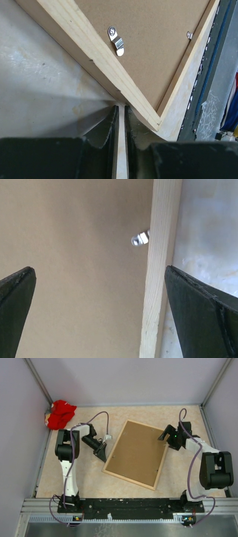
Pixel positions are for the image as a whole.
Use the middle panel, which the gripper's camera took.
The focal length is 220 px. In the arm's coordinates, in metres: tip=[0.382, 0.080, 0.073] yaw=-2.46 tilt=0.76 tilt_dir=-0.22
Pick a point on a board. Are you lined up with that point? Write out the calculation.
Board: pixel (43, 192)
Spot straight below the gripper: (131, 248)
Error right in the picture ≈ -0.101 m
Error up in the picture ≈ 0.043 m
Picture right, in the arm's axes = (cos(yaw), sin(yaw)) = (cos(-2.46), sin(-2.46)) = (-0.777, -0.630)
Picture up, in the arm's axes = (-sin(yaw), cos(yaw)) = (0.630, -0.777)
Move = error right × picture right + error up × picture up = -0.101 × (-0.777, -0.630) + 0.043 × (0.630, -0.777) = (0.106, 0.030) m
Goal = tip + move = (0.382, 0.080) + (0.106, 0.030) = (0.488, 0.110) m
Distance to move = √(0.106² + 0.030²) = 0.110 m
Lined up (within 0.02 m)? 0.110 ≥ 0.02, so no
